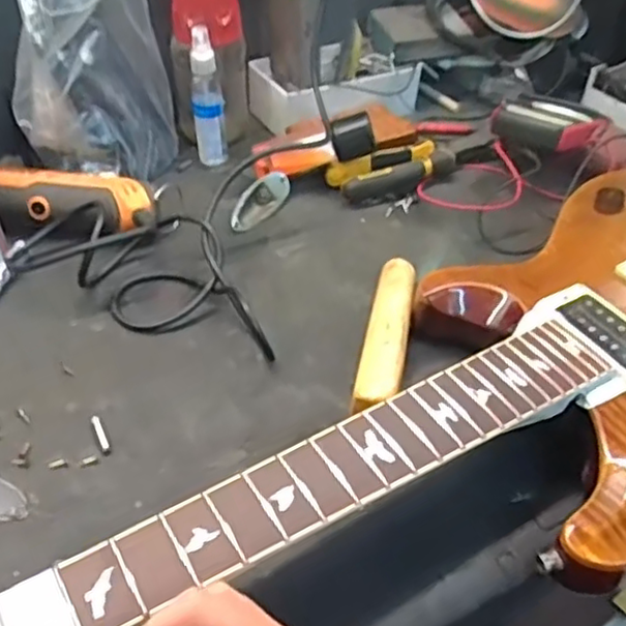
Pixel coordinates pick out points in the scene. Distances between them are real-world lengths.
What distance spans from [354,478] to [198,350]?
194mm

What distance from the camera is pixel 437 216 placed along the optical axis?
69.0 cm

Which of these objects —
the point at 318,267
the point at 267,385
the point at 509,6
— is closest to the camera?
the point at 267,385

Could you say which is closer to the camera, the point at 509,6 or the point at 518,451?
the point at 518,451

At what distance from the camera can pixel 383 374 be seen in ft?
1.631

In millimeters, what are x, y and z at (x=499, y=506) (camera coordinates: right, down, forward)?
(122, 127, 462)

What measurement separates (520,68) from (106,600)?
705 mm

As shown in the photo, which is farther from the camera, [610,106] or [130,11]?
[610,106]

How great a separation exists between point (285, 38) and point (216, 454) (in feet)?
1.551

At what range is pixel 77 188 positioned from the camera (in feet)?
2.040

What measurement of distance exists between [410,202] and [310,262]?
5.33 inches

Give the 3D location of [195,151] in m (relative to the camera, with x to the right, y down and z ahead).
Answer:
(-0.126, -0.173, 0.763)

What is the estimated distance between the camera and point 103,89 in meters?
0.660

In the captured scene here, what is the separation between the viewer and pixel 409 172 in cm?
70.6

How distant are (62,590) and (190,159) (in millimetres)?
502

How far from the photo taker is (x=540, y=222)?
2.269 feet

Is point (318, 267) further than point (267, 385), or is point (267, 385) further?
point (318, 267)

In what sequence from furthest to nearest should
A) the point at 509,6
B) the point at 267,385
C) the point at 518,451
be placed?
the point at 509,6 → the point at 267,385 → the point at 518,451

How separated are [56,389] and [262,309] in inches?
6.64

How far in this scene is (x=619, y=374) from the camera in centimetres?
46.0

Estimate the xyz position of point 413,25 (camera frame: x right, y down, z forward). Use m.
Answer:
(0.113, -0.324, 0.801)

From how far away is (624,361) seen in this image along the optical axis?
468 mm

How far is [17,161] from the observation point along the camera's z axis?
0.750 meters
